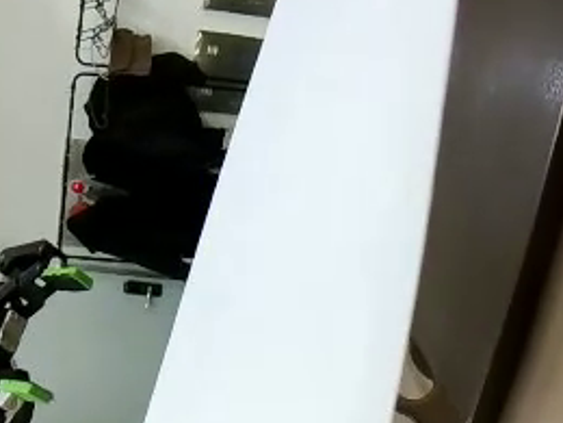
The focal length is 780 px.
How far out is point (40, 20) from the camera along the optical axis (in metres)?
3.988

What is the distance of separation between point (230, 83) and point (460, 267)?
3.718 meters

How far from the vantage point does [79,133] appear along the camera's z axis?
420.9 centimetres

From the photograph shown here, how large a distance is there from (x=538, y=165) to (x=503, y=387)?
137 millimetres

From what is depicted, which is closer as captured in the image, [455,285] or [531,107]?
[531,107]

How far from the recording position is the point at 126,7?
13.186 ft

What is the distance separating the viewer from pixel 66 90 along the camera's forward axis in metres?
4.126

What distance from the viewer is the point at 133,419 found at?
4.863 metres

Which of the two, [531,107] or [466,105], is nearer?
[531,107]

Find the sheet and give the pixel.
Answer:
(317,222)

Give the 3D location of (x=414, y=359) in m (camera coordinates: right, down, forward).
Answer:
(0.107, 0.117, 0.611)

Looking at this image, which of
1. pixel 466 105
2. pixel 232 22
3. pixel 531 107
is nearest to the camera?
pixel 531 107

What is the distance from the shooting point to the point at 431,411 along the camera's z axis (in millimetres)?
551

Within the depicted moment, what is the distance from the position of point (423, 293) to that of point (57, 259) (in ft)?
0.959

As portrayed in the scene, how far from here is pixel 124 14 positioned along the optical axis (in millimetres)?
4029

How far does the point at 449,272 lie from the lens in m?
0.581

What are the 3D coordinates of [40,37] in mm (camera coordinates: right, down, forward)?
(-1292, -945, 4012)

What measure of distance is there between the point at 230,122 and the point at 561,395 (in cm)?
386.5
